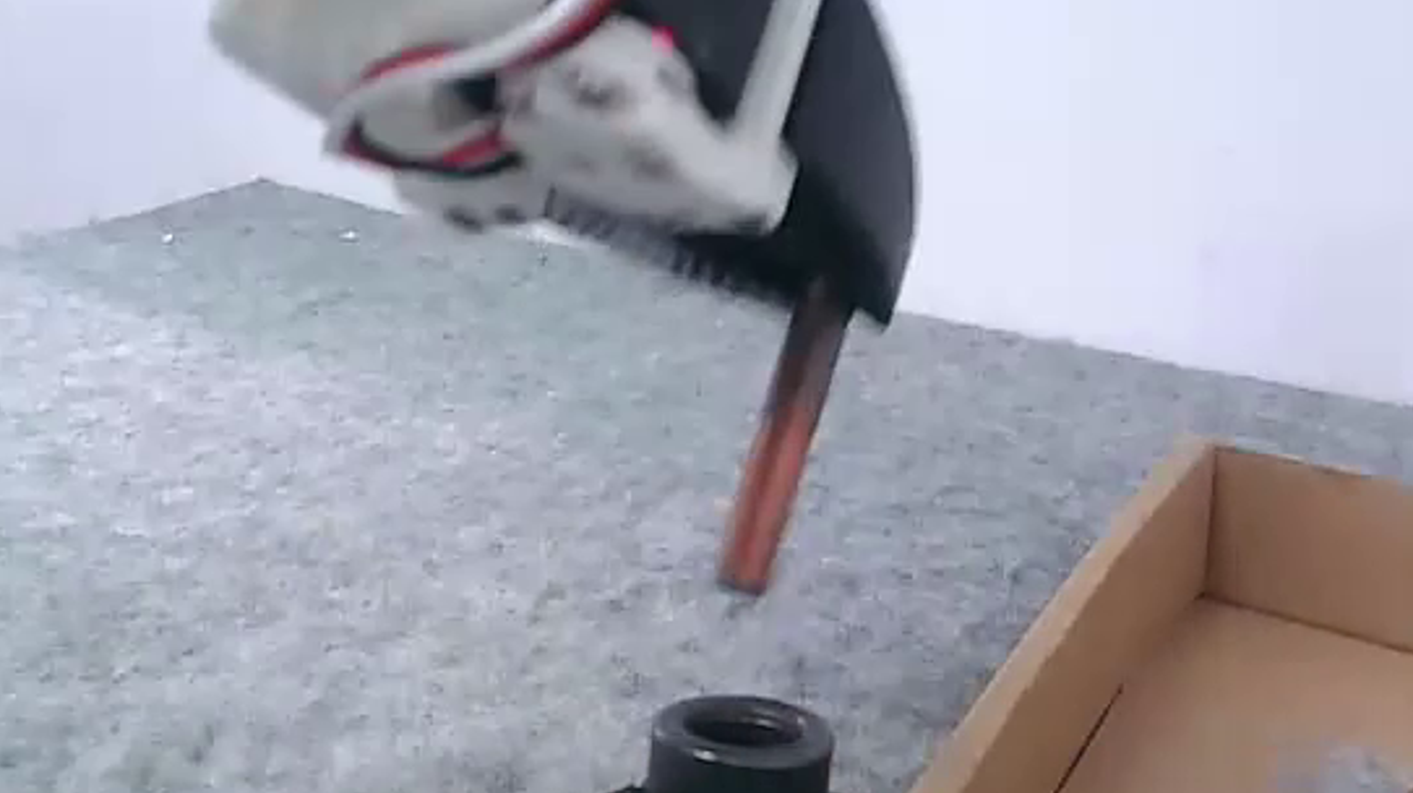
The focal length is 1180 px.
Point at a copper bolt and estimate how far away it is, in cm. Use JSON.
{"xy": [804, 376], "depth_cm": 18.0}
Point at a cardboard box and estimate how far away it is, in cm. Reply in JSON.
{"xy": [1273, 616], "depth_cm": 26.7}
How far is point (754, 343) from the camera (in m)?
0.42
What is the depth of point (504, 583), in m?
0.29
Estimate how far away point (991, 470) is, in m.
0.34
